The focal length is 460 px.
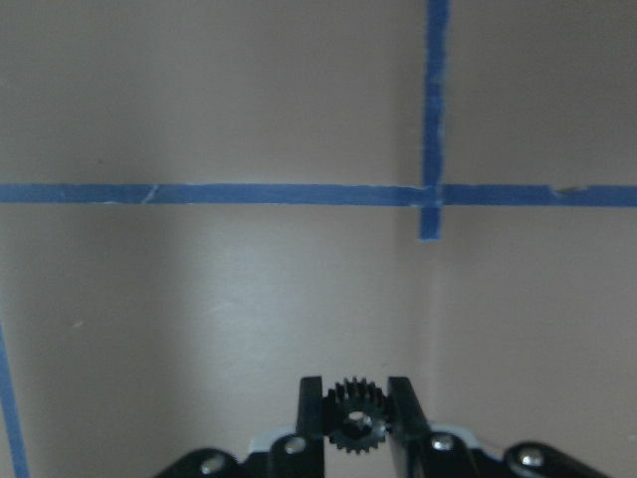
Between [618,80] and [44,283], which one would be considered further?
[44,283]

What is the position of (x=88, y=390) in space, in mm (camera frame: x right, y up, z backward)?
(-134, -88, -266)

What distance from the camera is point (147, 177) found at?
0.763 feet

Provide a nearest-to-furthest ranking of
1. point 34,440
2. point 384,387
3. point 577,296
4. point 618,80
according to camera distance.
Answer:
point 618,80 < point 577,296 < point 384,387 < point 34,440

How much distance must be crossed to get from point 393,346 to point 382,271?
41 mm

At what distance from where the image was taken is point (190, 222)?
0.24 m

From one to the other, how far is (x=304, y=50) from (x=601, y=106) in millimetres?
135

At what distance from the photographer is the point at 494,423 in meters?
0.24

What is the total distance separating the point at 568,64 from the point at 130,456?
0.31 m

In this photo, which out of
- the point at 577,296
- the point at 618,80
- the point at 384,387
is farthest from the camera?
the point at 384,387

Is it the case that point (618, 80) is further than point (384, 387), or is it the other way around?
point (384, 387)

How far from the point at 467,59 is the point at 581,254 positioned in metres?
0.11

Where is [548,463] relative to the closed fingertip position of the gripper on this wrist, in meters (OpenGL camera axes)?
(0.039, 0.008, 0.058)

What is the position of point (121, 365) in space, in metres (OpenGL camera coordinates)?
(-0.112, -0.071, -0.260)

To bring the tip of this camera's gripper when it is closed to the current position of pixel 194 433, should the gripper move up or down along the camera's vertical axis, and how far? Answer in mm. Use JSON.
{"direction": "down", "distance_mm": 54}

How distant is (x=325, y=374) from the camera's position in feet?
0.82

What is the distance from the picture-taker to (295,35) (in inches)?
8.27

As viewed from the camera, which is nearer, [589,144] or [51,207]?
[589,144]

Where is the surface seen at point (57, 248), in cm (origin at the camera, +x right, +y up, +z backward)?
(-14.1, -0.5, -24.7)

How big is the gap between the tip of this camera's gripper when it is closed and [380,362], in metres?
0.09

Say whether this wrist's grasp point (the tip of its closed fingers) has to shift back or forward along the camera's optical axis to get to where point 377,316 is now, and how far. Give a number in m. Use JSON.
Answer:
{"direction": "forward", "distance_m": 0.078}

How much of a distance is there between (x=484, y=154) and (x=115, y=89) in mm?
178

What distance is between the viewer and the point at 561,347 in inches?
9.13

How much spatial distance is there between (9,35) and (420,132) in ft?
0.67

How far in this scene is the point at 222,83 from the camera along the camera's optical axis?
0.22 meters

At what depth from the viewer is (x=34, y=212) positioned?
0.798ft

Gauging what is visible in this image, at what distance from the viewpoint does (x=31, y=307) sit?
25.7 centimetres
